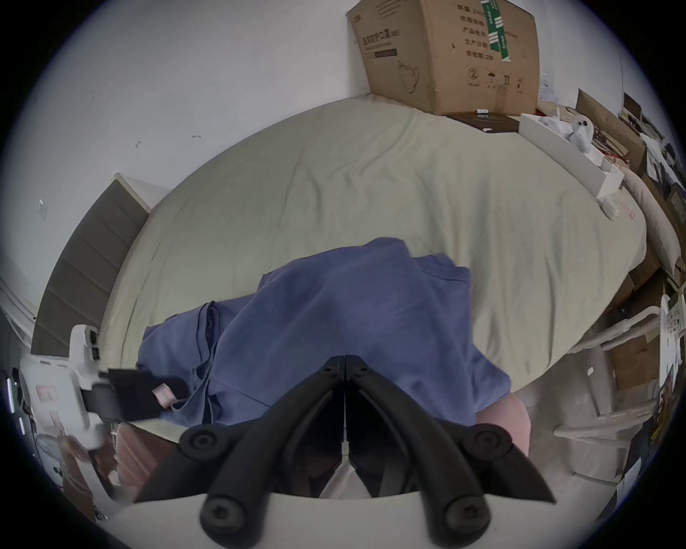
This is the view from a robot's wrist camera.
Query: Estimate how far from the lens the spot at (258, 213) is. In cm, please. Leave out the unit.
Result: 33.4
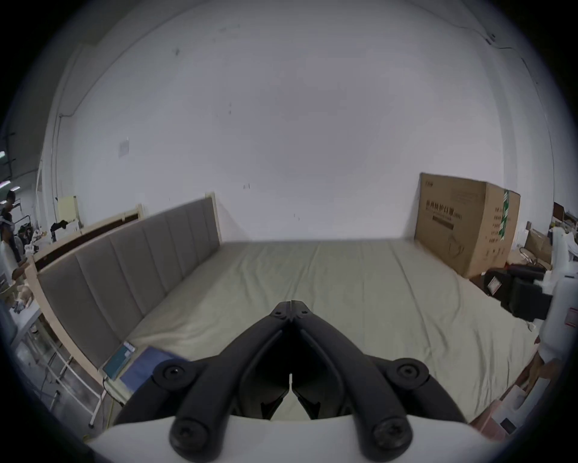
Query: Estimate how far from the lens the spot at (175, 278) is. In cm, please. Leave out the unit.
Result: 70.2
